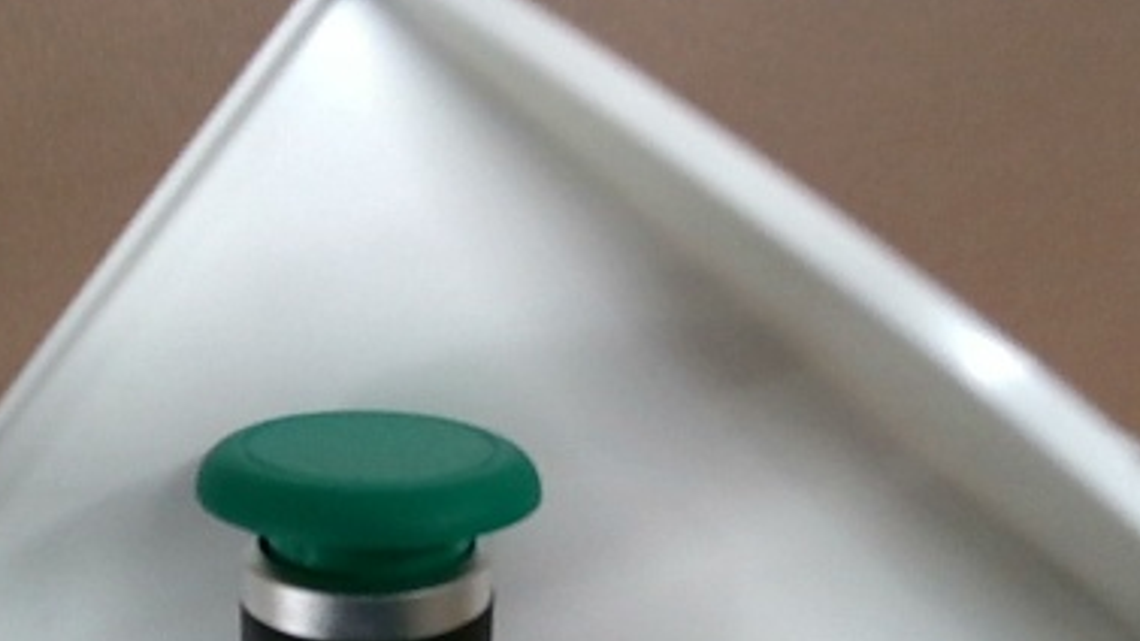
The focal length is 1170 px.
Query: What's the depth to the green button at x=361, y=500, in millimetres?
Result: The camera is 125 mm from the green button at x=361, y=500.
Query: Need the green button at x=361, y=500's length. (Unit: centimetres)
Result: around 3.8 cm
